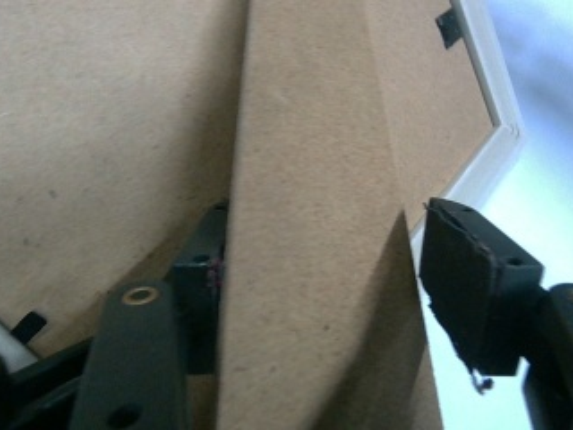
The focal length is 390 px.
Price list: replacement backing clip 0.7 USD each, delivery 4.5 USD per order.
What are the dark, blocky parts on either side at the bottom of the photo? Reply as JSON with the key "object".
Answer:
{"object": "gripper fingers"}
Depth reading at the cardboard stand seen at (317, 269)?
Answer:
79 mm
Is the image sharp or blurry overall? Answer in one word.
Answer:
Blurry
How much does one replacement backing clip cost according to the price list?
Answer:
One replacement backing clip costs 0.7 USD.
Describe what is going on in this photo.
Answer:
A black gripper has its two fingers on either side of a long brown board, seen from very close up. Behind it is a larger brown panel with a pale border and small dark tabs, which looks like the back of a picture frame. A bright bluish-white area is visible on the right.
